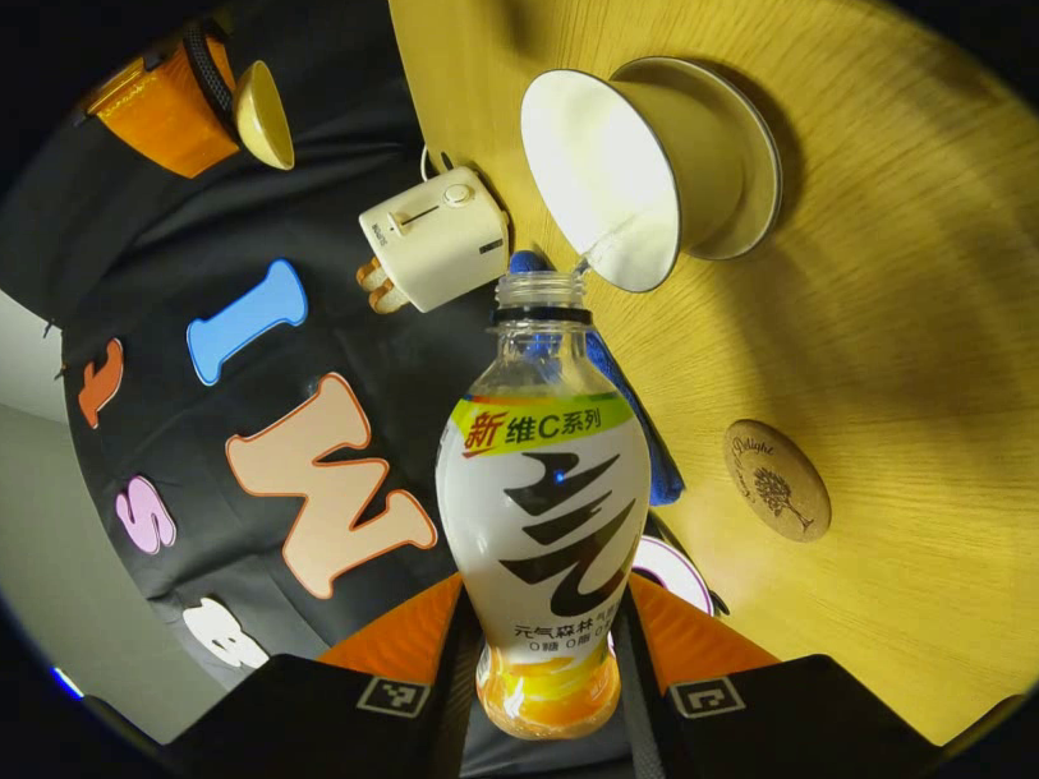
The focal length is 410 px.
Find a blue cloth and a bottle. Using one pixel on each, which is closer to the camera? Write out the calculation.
Blue cloth: pixel (525, 262), depth ≈ 38.6 cm
Bottle: pixel (542, 451), depth ≈ 8.8 cm
Depths: 8.8 < 38.6
Answer: bottle
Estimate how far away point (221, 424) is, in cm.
65.5
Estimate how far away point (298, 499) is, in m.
0.69
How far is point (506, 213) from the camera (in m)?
0.42
